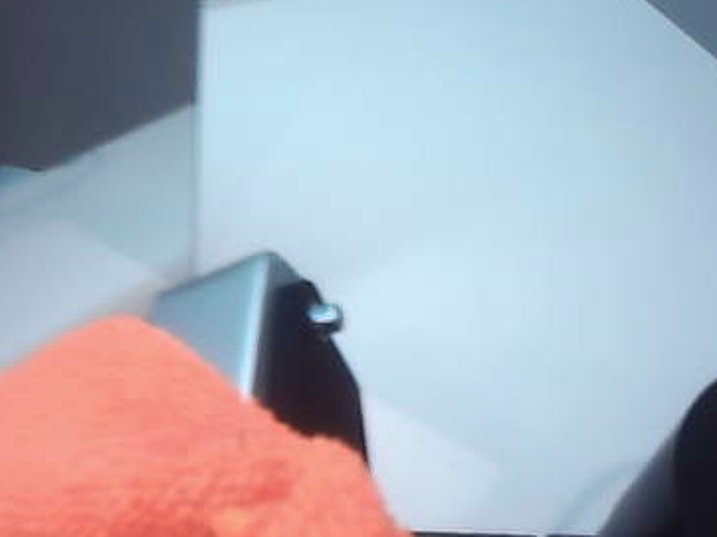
In this image, the depth of the surface at <62, 282> is roughly 18.2 in.
In this image, the depth of the surface at <333, 121> is roughly 28.8 in.
In this image, the depth of the surface at <240, 10> is roughly 30.8 in.
In this image, the depth of the surface at <44, 56> is roughly 15.1 in.
